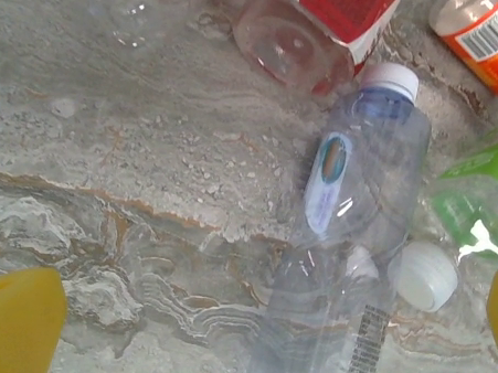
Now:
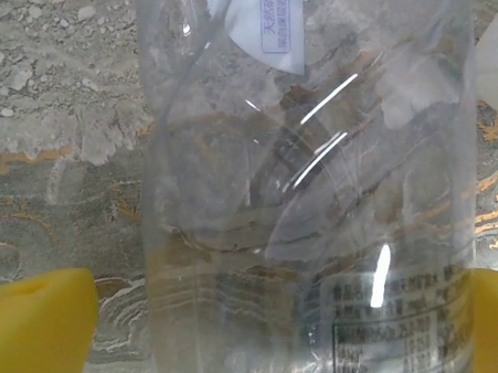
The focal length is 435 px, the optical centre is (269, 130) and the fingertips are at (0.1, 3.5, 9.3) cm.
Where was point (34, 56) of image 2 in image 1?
[222, 182]
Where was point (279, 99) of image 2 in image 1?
[311, 246]
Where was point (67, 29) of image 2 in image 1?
[241, 178]
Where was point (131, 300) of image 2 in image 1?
[216, 314]
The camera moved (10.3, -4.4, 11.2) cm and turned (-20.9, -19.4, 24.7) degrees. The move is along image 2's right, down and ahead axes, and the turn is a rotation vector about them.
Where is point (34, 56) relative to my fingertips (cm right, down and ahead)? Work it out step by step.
Same point in image 1: (222, 182)
Lens distortion: small
Corrected for the turn = (222, 182) rotated by (20.9, 19.4, -24.7) degrees = (361, 6)
Disparity in x = 361 - 34 = 327 px
Pixels from centre = 361 - 269 = 92 px
Depth = (focal length * move right - pixels from centre * move ahead) / disparity = (435 * 10.3 - 92 * 11.2) / 327 = (4480.5 - 1030.4) / 327 = 3450.1 / 327 = 10.6 cm
Right of the camera = (x - centre x) * depth / focal length = (34 - 269) * 10.6 / 435 = -5.7 cm
Down from the camera = (y - centre y) * depth / focal length = (56 - 130) * 10.6 / 435 = -1.8 cm
From the fingertips = (right, down, depth) - fingertips = (-5.7, -1.8, 10.6) - (0.1, 3.5, 9.3) = (-5.8, -5.3, 1.3) cm
Would closing now pinch that exact spot? no
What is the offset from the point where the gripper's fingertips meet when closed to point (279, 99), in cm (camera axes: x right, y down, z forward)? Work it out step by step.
Same point in image 1: (311, 246)
Lens distortion: small
Corrected for the turn = (311, 246) rotated by (20.9, 19.4, -24.7) degrees = (480, 27)
Disparity in x = 480 - 279 = 201 px
Pixels from centre = 480 - 269 = 211 px
Depth = (focal length * move right - pixels from centre * move ahead) / disparity = (435 * 10.3 - 211 * 11.2) / 201 = (4480.5 - 2363.2) / 201 = 2117.3 / 201 = 10.5 cm
Right of the camera = (x - centre x) * depth / focal length = (279 - 269) * 10.5 / 435 = 0.2 cm
Down from the camera = (y - centre y) * depth / focal length = (99 - 130) * 10.5 / 435 = -0.7 cm
From the fingertips = (right, down, depth) - fingertips = (0.2, -0.7, 10.5) - (0.1, 3.5, 9.3) = (0.1, -4.2, 1.2) cm
Would closing now pinch that exact spot? no
